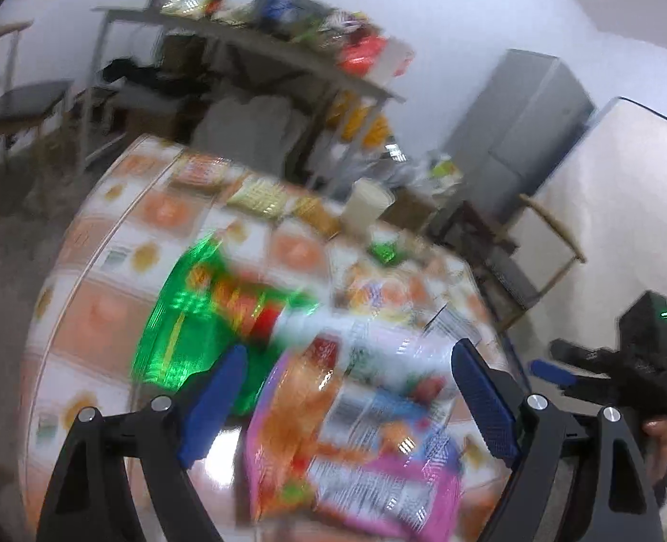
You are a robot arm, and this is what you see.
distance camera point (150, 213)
Approximately 12.8 inches

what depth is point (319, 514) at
Approximately 6.8 inches

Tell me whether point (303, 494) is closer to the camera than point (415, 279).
Yes

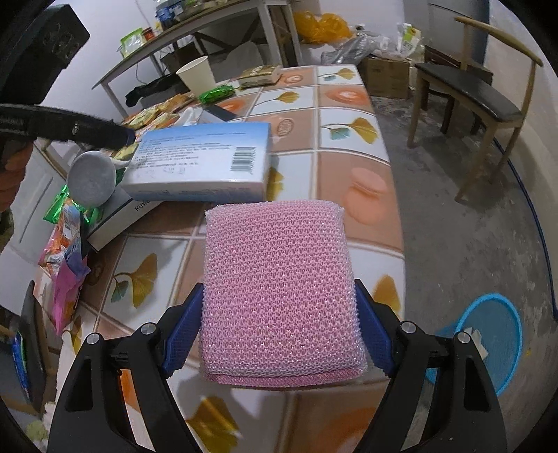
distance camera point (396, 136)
Approximately 34.0 inches

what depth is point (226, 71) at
Approximately 43.0 inches

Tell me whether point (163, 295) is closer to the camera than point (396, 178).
Yes

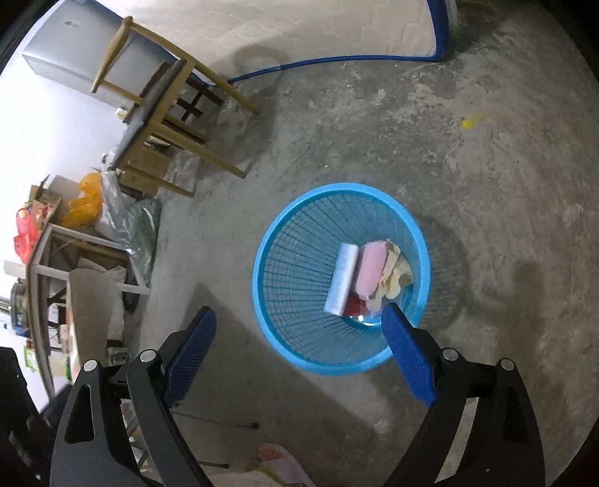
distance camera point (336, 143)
Approximately 22.9 inches

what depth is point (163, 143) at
Approximately 49.7 inches

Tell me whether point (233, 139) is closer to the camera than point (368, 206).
No

